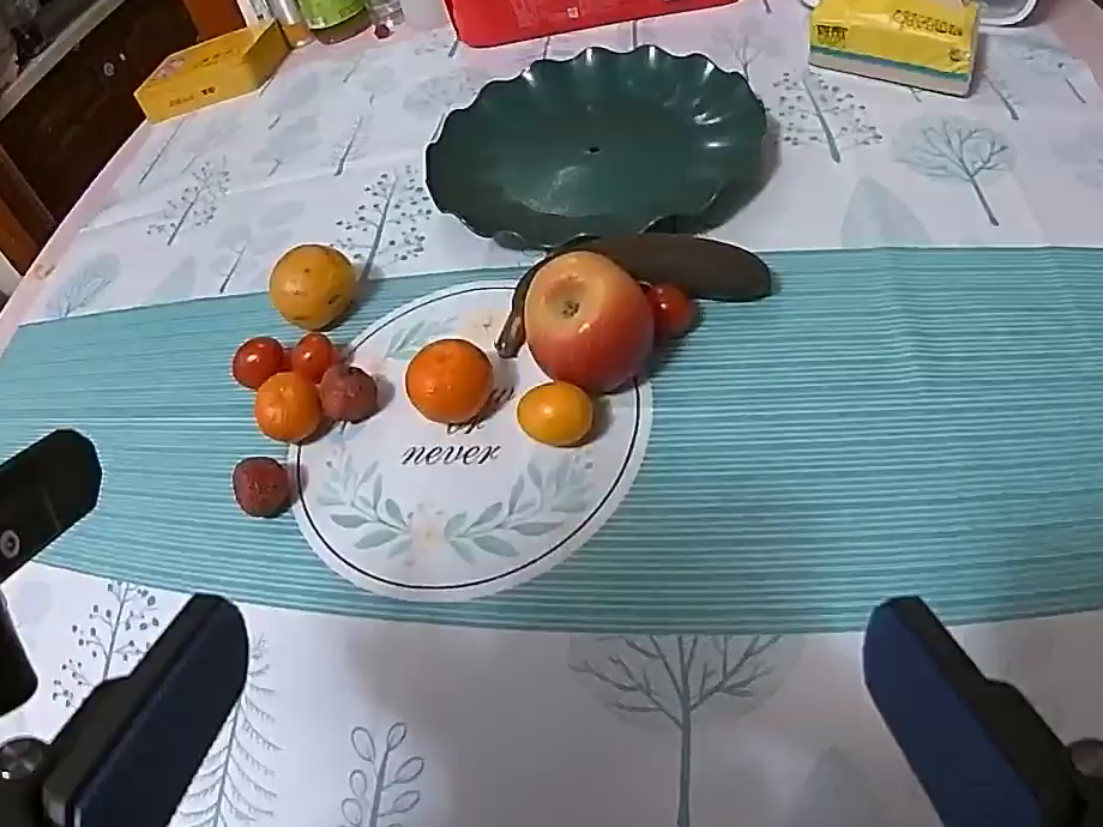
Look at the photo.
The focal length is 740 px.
Which one is physically more compact, the yellow tissue pack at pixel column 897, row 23 or the apple?
[1] the apple [2] the yellow tissue pack
Answer: [1] the apple
Toward which side of the frame must the yellow tissue pack be moved to get to the apple? Select left or right.
[1] right [2] left
Answer: [2] left
In the image, is the apple up or down from the yellow tissue pack?
[1] down [2] up
Answer: [1] down
Starting at the apple in the picture, would you move down or up to reach the dark green plate at pixel column 603, row 143?
[1] up [2] down
Answer: [1] up
To get the dark green plate at pixel column 603, row 143 over to the yellow tissue pack, would it have to go right or left in the image?
[1] left [2] right
Answer: [2] right
Relative to the dark green plate at pixel column 603, row 143, is the apple closer to or farther from the camera?
[1] closer [2] farther
Answer: [1] closer
